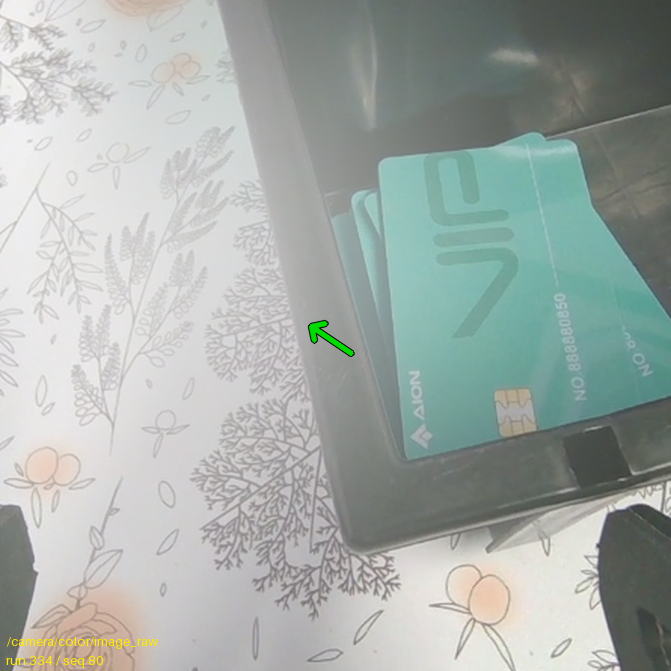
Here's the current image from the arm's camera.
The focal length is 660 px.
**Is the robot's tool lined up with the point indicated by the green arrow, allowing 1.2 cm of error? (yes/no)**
no

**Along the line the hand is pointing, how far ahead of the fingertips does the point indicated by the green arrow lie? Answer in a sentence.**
In the gripper's forward direction, the gap from the tips to the point indicated by the green arrow measures 1.6 cm.

